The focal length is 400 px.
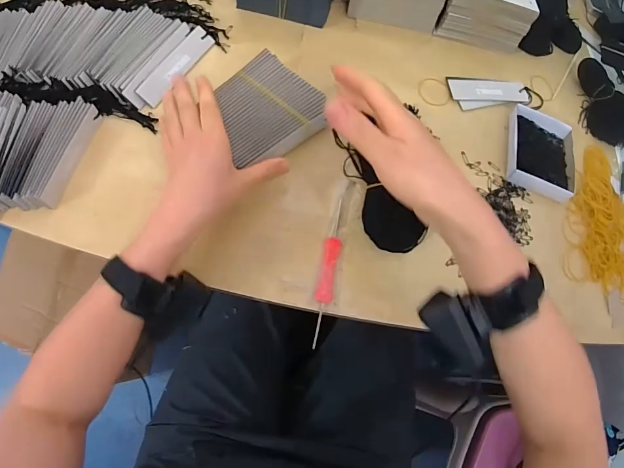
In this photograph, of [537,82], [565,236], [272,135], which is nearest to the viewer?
[272,135]

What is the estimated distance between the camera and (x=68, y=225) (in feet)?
1.25

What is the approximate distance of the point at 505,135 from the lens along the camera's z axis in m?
0.47

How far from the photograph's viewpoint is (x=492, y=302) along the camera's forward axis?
10.75 inches

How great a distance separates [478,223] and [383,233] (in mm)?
147

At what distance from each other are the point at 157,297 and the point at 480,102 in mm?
451

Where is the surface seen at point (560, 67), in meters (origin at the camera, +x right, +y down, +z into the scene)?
(0.415, -0.247, 0.522)

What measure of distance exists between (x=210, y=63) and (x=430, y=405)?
668 mm

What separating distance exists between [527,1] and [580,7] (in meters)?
0.32

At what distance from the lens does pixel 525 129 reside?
46.8cm

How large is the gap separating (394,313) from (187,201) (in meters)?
0.23

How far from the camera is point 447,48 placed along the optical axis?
0.51m

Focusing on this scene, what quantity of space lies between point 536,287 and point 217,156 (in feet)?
0.95

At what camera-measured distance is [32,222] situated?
0.38 m

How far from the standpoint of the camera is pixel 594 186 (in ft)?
1.48

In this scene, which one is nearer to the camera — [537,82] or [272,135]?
[272,135]

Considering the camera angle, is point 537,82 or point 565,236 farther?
point 537,82

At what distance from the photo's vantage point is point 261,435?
47.0 centimetres

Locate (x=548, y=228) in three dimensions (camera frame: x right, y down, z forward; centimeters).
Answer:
(29.9, 0.2, 44.4)

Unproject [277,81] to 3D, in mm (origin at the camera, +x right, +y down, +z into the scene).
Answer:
(-35, -165, 415)

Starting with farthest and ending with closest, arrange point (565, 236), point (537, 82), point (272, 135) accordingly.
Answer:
point (537, 82)
point (565, 236)
point (272, 135)

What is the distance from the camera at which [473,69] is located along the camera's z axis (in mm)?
497
